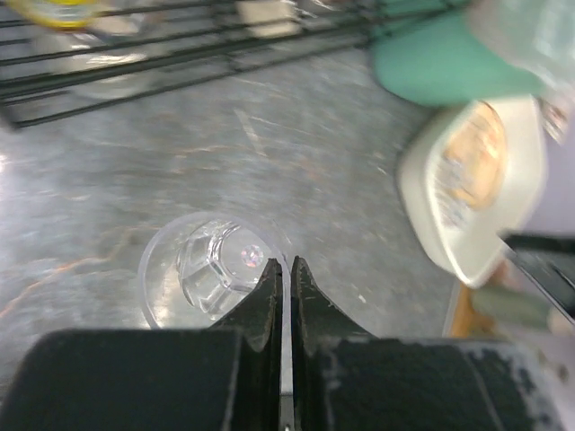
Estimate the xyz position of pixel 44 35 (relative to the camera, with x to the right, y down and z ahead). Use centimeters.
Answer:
(-21.0, -15.3, 29.5)

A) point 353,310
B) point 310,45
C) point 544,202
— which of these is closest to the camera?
point 353,310

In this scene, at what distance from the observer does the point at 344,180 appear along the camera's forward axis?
0.509 meters

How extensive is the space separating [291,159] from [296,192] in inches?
1.71

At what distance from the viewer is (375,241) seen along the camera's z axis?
562 mm

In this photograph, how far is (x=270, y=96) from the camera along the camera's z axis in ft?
1.394

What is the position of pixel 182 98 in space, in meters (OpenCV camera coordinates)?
(-0.115, -0.123, 0.366)

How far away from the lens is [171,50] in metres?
0.352

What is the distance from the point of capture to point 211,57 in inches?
14.79

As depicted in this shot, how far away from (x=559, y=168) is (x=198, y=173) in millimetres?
868

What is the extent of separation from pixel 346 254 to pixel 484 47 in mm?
311

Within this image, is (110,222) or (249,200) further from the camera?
(249,200)

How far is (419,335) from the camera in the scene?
33 mm

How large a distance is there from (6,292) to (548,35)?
52.7 centimetres

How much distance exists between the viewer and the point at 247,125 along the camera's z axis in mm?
412

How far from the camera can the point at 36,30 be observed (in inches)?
11.47
